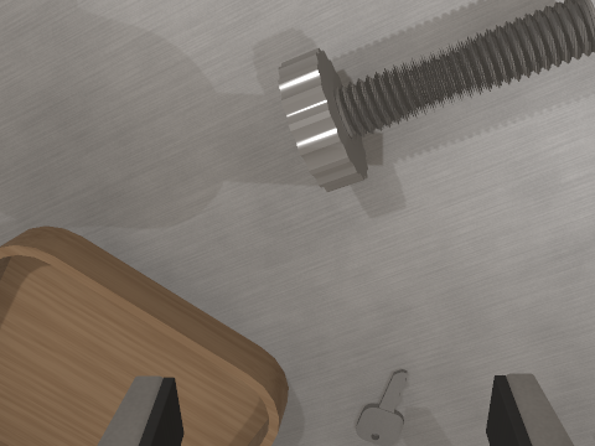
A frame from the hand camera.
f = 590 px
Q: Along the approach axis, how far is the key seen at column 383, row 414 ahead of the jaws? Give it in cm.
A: About 11.2 centimetres
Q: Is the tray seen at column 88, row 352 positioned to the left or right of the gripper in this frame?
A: Left
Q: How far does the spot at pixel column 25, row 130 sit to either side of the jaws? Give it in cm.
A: 13.0 centimetres to the left
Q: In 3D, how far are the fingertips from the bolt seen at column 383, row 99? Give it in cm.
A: About 10.8 centimetres
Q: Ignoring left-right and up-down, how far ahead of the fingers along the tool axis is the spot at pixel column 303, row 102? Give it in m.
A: About 0.091 metres
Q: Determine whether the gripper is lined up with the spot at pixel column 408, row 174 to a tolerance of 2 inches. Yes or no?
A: Yes
